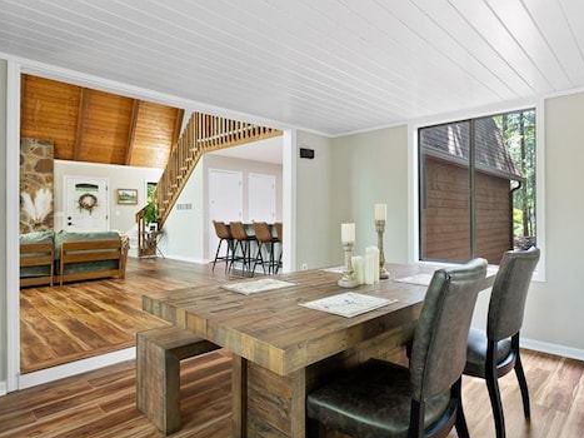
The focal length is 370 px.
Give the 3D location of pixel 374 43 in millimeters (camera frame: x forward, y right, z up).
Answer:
(2190, 512, 1076)

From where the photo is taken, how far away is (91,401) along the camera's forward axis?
2458mm

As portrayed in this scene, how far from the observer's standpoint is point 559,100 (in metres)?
2.90

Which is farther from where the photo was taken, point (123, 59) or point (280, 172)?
point (280, 172)

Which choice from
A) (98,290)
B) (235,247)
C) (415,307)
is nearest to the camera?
(415,307)

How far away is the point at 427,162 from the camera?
4.05 meters

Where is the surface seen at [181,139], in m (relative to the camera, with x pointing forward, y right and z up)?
(9.46, -2.70, 1.99)

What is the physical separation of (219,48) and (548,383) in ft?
10.4

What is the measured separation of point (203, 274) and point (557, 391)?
5.54 meters

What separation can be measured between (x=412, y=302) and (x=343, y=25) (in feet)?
5.00

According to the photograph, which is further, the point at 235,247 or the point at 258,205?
the point at 258,205

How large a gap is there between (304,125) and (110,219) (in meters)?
7.71

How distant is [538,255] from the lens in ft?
6.07

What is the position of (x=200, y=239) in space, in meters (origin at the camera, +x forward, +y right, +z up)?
(8.47, -2.00, -0.46)

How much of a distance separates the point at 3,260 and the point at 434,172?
3.91 metres

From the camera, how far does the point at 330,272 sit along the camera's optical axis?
2.55 m

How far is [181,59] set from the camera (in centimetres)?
258

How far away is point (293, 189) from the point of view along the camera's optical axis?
4.47m

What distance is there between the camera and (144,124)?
9.50 meters

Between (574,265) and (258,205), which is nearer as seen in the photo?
(574,265)

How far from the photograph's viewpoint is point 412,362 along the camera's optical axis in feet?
3.93

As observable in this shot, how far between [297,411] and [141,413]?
47.9 inches

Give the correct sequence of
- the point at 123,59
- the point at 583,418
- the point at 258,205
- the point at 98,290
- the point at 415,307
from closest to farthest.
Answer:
the point at 415,307 < the point at 583,418 < the point at 123,59 < the point at 98,290 < the point at 258,205
